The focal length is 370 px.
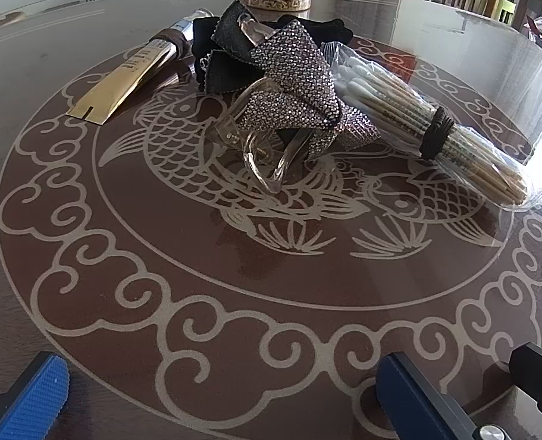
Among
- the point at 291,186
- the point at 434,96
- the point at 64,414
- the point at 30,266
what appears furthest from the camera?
the point at 434,96

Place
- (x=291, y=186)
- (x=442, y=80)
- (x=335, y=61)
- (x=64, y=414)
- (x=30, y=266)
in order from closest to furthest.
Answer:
(x=64, y=414), (x=30, y=266), (x=291, y=186), (x=335, y=61), (x=442, y=80)

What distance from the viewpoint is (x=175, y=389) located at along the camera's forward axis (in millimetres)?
103

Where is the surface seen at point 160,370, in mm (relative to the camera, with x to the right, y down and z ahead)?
(-35, 48, 106)

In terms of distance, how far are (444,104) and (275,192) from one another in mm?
174

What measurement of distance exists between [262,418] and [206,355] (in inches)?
1.10

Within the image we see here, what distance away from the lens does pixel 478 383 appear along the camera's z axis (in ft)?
0.37

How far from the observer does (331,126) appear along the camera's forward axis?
0.14m

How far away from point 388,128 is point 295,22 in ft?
0.28

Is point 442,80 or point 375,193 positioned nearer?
point 375,193

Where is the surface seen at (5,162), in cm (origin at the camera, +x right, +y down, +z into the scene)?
(-14.5, -3.6, 16.3)

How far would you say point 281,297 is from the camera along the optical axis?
0.423 ft

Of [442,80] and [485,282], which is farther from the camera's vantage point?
[442,80]

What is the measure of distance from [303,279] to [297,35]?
0.09 metres

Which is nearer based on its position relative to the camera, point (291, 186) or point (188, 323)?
point (188, 323)

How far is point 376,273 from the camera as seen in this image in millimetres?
140

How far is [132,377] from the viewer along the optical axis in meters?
0.10

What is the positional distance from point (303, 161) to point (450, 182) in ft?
0.28

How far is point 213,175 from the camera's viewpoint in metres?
0.17

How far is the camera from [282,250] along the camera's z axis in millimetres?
142

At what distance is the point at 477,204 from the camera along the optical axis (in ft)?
0.58

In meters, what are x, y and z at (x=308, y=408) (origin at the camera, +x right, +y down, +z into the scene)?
(0.013, 0.058, 0.103)

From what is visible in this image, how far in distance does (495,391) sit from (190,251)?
13.3 centimetres
